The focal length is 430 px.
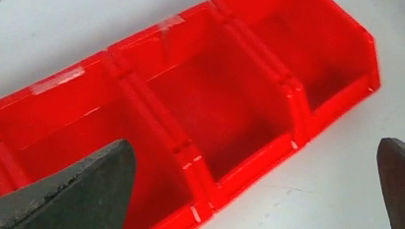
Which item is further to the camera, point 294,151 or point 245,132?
point 245,132

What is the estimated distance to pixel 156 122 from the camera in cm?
37.6

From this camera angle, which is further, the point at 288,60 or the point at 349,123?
the point at 288,60

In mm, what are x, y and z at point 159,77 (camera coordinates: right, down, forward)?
(-47, -42, 485)

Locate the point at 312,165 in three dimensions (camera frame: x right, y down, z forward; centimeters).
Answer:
(11.9, 5.5, 45.0)

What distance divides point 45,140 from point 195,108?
0.152 metres

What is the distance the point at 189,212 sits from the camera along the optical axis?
1.243 ft

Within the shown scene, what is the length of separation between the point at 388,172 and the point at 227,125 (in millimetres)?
333

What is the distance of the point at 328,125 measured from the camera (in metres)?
0.443

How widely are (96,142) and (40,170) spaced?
0.055 meters

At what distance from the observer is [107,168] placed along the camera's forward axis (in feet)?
0.421

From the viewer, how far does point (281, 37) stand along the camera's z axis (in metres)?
0.524

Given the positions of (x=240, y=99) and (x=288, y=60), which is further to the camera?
(x=288, y=60)

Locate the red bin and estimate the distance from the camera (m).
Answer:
(232, 86), 0.481 m

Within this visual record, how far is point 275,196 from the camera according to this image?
0.433 metres

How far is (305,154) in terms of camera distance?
0.457m

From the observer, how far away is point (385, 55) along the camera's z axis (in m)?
0.527

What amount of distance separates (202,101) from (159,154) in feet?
0.323
